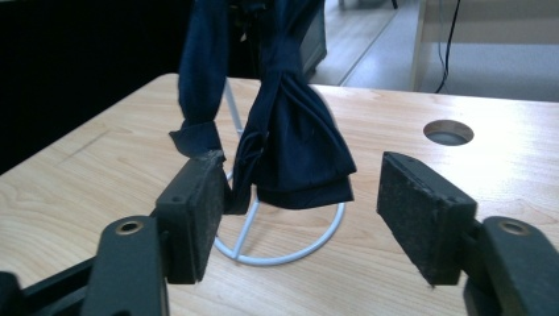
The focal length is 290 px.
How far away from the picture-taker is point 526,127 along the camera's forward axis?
30.0cm

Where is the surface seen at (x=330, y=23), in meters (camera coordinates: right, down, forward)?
(0.501, -1.315, 2.784)

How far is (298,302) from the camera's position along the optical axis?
0.21 metres

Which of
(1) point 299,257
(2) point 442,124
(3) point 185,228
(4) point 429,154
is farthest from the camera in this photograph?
(2) point 442,124

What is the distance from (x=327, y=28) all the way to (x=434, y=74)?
145.1 cm

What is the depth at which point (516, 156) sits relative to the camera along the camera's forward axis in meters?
0.27

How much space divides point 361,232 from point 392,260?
0.03m

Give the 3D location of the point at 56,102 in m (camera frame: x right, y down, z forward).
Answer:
(-0.787, -0.197, 1.004)

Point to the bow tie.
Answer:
(290,144)

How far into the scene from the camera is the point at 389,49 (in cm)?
207.5

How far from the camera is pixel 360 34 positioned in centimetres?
241.0

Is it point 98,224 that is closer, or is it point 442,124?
point 98,224

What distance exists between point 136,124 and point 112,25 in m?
0.91

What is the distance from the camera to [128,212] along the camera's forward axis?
0.31 metres

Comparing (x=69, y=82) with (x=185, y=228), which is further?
(x=69, y=82)

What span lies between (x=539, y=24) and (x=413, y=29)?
1344 mm

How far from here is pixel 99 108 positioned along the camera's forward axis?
1143mm

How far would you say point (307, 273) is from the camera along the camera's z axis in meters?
0.22
